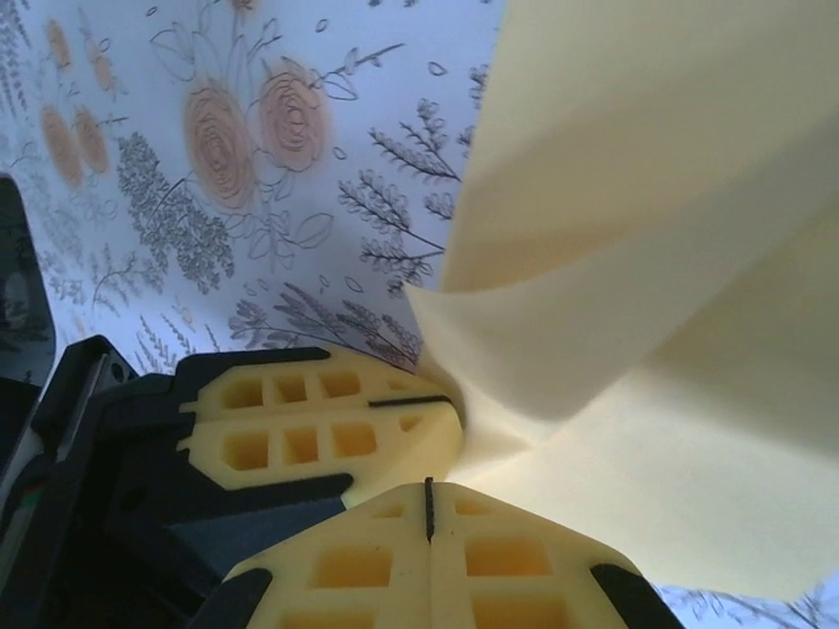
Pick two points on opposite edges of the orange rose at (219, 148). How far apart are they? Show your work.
Physical size ≈ 3.9 cm
Edge pixels: (202, 88), (237, 209)
Size in pixels = √((237 − 202)² + (209 − 88)²) = 126 px
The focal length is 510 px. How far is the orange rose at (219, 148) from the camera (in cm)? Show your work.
Depth = focal length × physical size ÷ size in pixels = 510 × 3.9 ÷ 126 = 15.8 cm
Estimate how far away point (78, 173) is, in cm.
25.5
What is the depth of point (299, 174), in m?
0.148
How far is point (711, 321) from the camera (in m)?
0.091
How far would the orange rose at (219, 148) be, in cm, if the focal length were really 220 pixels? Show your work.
Depth = focal length × physical size ÷ size in pixels = 220 × 3.9 ÷ 126 = 6.8 cm
